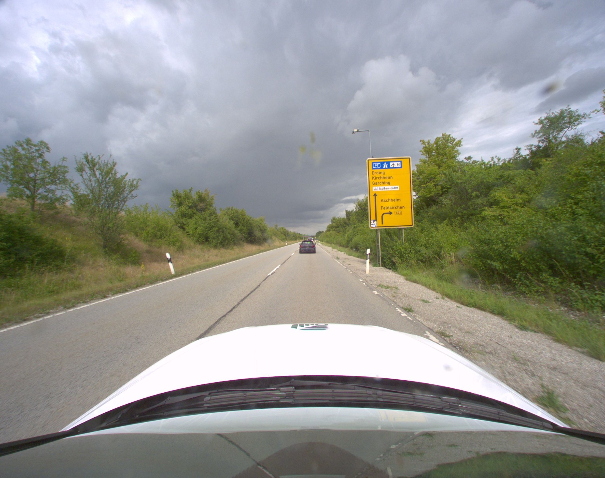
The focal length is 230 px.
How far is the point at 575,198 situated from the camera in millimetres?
5775

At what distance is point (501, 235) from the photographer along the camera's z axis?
22.0 ft

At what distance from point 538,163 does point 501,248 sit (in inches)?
319

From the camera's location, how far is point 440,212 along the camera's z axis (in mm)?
13431

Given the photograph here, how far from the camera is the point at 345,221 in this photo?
52023 mm

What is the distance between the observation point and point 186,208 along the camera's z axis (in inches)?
920

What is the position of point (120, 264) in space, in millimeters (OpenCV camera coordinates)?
(-9470, 1326, 11508)

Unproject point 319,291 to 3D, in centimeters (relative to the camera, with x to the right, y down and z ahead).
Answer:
(37, 151, 646)

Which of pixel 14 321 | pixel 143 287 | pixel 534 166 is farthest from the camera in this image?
pixel 534 166

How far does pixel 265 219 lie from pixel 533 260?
181ft

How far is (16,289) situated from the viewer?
23.0ft

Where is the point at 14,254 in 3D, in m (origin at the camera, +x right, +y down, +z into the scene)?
(-10.02, 0.56, 7.76)

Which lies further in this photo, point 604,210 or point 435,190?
point 435,190

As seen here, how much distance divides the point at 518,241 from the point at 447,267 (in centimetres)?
305

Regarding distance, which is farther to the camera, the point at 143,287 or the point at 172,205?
the point at 172,205

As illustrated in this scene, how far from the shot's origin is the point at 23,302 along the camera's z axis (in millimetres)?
6457

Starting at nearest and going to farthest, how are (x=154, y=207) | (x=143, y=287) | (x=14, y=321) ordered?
1. (x=14, y=321)
2. (x=143, y=287)
3. (x=154, y=207)

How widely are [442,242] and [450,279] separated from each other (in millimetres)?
2730

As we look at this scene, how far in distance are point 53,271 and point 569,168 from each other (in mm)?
17336

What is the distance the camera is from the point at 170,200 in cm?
2427

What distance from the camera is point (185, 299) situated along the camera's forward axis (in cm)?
590

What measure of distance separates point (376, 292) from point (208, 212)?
74.1 ft

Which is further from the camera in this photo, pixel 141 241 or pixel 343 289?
pixel 141 241
